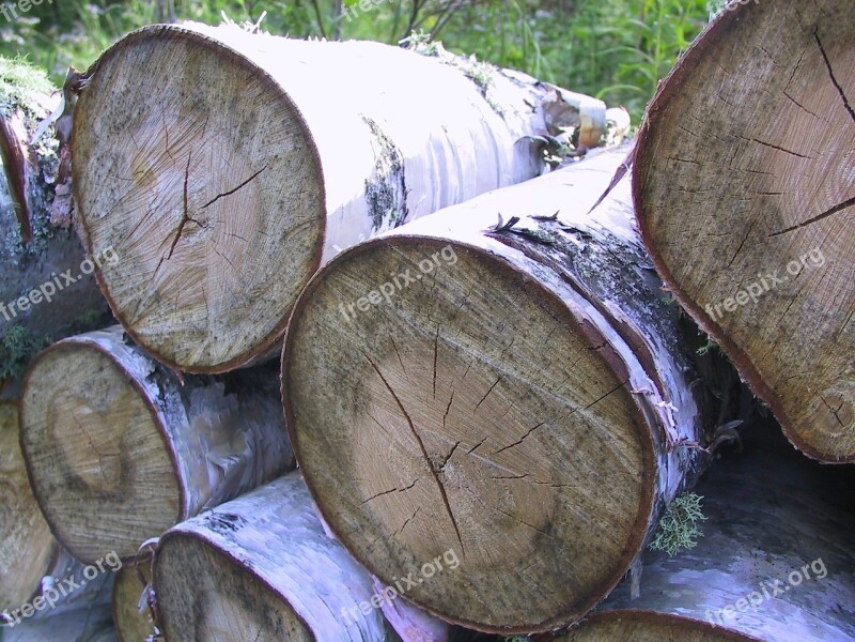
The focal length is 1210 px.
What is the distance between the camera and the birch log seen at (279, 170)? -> Its depth is about 897 mm.
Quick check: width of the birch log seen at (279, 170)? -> 249 mm
